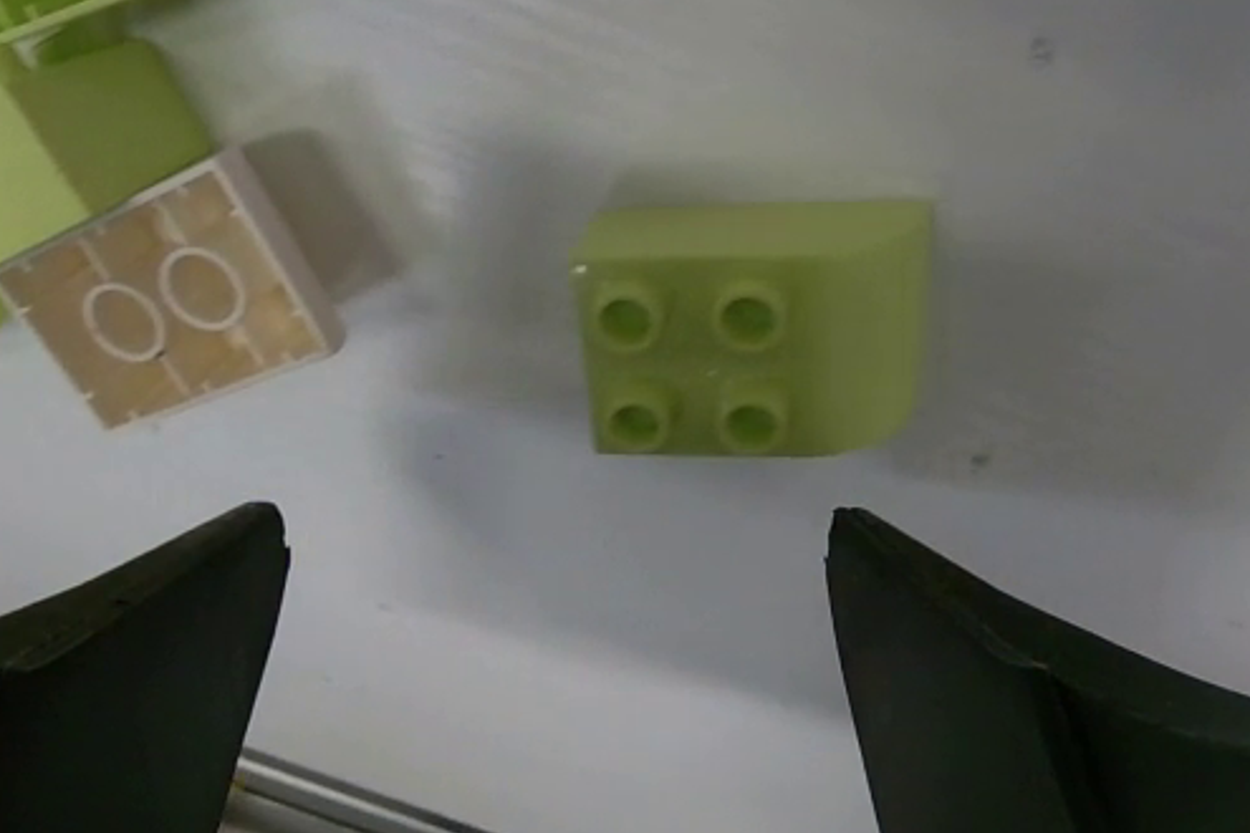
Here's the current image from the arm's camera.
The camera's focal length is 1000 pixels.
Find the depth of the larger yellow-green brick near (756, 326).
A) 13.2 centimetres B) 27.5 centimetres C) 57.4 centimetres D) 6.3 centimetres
A
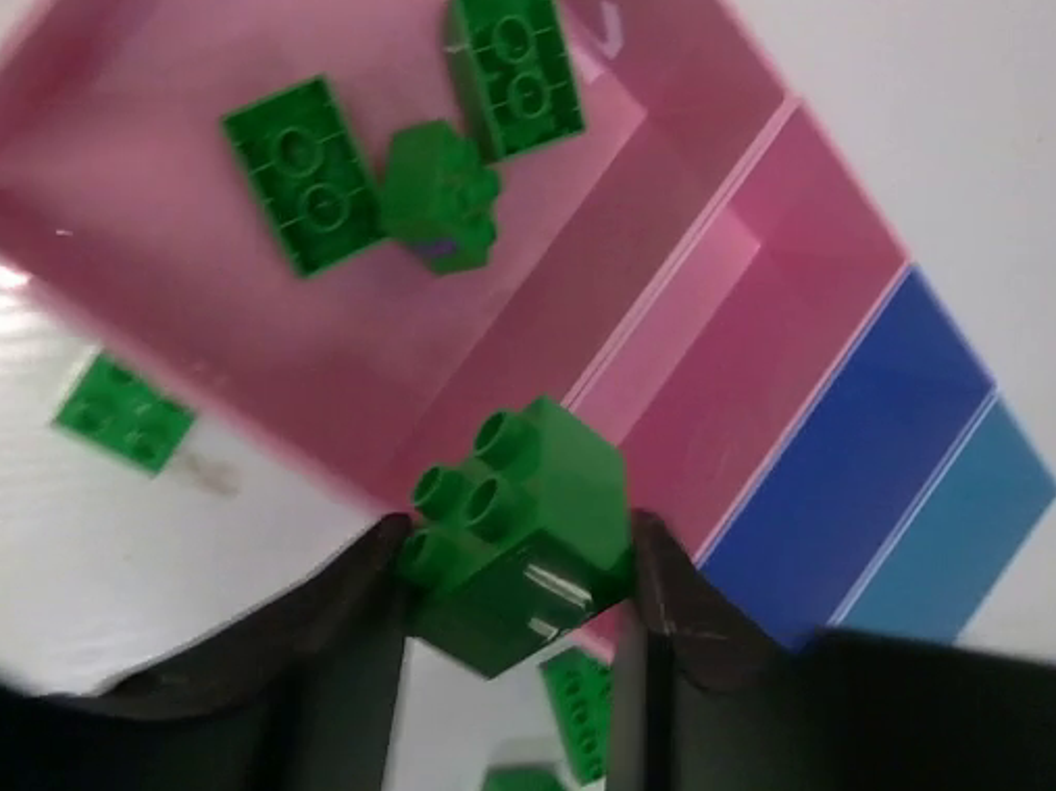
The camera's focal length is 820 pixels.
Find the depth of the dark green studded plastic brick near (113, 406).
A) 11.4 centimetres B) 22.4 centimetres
B
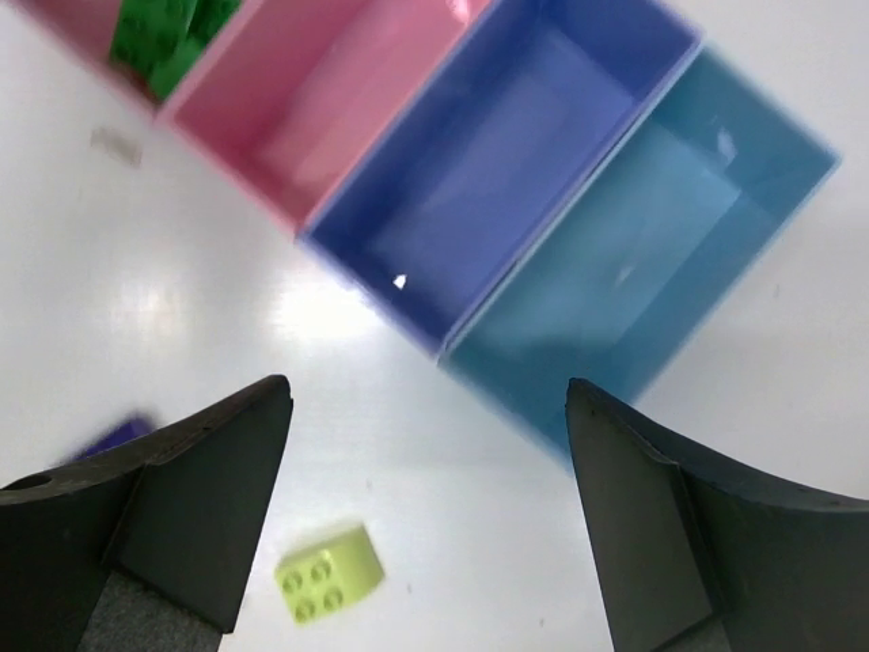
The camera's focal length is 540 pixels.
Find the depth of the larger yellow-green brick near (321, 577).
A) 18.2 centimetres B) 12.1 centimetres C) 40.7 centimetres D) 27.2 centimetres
D
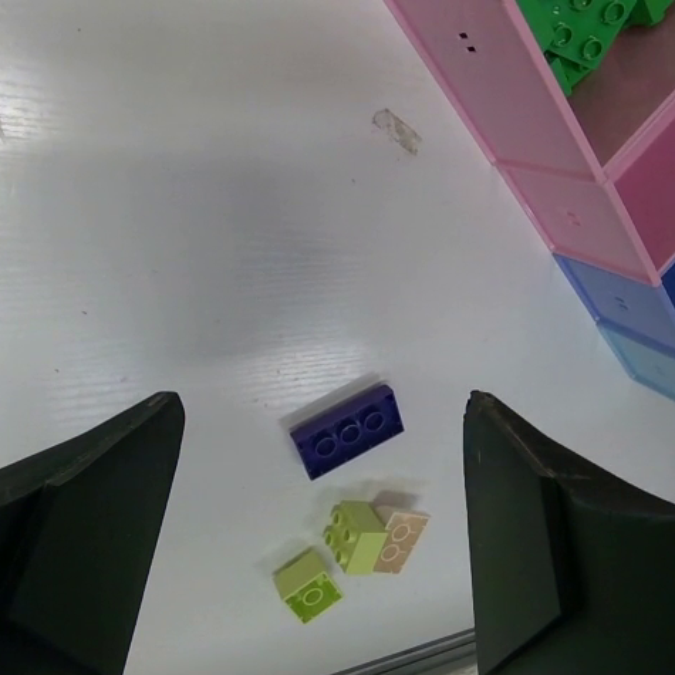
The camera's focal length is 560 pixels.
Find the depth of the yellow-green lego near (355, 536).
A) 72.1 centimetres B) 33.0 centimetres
B
